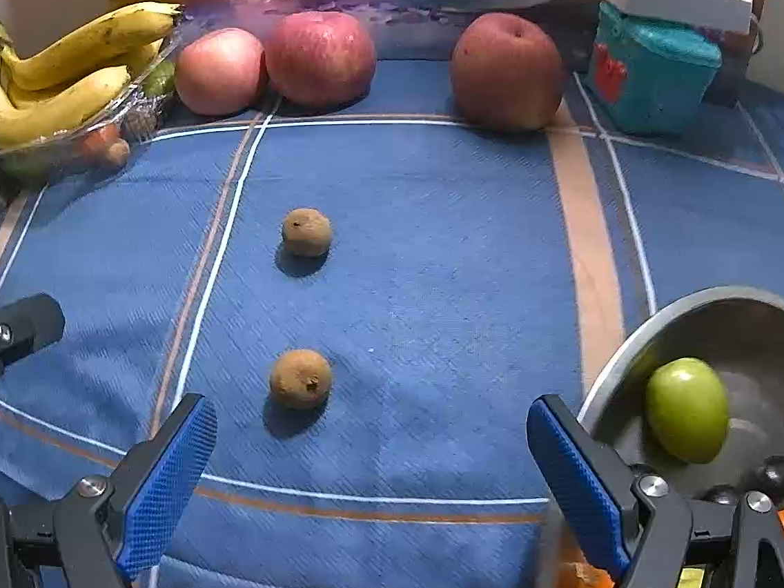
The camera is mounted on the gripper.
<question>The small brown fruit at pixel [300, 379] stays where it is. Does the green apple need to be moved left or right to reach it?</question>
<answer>Left</answer>
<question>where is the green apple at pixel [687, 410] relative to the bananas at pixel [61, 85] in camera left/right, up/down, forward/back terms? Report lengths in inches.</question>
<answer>15.5 inches right, then 8.7 inches down, then 4.9 inches back</answer>
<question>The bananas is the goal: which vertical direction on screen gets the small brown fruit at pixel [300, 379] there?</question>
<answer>Up</answer>
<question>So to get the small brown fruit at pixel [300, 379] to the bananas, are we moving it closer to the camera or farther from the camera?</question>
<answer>Farther</answer>
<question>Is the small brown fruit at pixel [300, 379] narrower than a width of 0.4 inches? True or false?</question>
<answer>False</answer>
